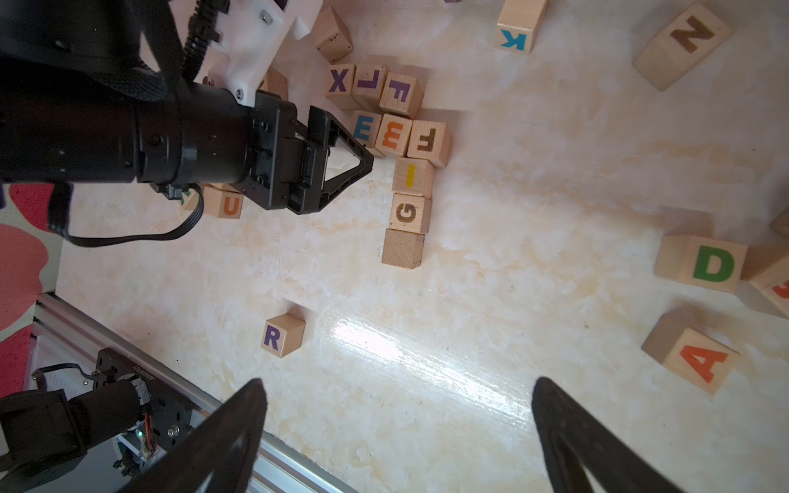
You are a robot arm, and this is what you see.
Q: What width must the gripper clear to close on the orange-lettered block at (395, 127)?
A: Roughly 1.1 in
